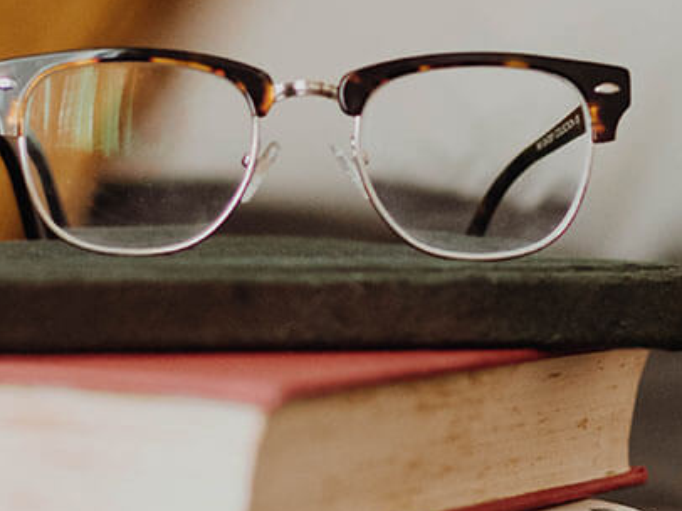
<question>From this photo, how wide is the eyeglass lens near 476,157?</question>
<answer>approximately 4.7 centimeters</answer>
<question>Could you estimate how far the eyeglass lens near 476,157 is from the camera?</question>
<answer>approximately 53.9 centimeters</answer>
